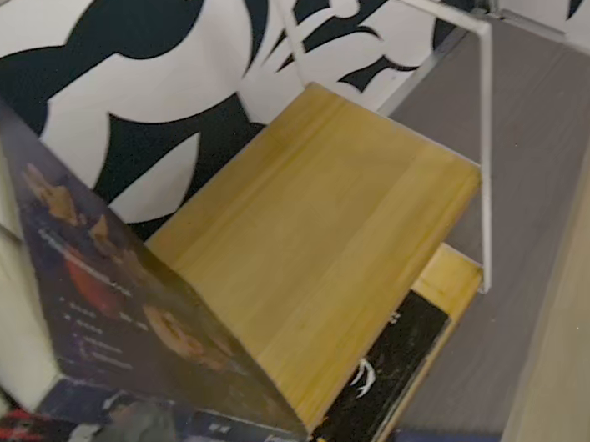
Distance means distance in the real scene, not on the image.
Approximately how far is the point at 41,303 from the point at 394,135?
1.082 ft

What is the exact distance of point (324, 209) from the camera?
1.540ft

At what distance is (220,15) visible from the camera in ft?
1.855

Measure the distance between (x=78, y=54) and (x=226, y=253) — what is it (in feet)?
0.635

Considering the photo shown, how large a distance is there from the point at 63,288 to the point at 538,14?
841 millimetres

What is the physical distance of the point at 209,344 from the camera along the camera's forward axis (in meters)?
0.374

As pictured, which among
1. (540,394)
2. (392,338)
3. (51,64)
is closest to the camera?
(540,394)

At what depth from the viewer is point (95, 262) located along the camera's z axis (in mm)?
303

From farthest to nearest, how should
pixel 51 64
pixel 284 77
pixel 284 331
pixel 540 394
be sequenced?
1. pixel 284 77
2. pixel 51 64
3. pixel 284 331
4. pixel 540 394

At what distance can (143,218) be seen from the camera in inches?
24.68

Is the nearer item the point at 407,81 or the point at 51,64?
the point at 51,64

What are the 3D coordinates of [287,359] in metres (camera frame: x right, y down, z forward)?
(0.001, 0.085, 0.414)

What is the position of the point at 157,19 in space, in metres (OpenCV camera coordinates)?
(-0.117, -0.171, 0.523)

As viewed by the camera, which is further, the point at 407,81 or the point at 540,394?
the point at 407,81

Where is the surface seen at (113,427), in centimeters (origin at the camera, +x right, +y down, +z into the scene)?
(-2.5, 2.7, 9.8)

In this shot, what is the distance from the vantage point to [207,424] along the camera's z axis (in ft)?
0.953

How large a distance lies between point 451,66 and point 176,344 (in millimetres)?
634

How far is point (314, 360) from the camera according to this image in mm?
409

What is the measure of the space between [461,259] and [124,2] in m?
0.400

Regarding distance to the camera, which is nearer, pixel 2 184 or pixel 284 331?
pixel 2 184

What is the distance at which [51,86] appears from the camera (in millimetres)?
492

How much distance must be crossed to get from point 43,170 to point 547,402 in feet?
0.858

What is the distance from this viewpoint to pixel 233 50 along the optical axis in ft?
1.960
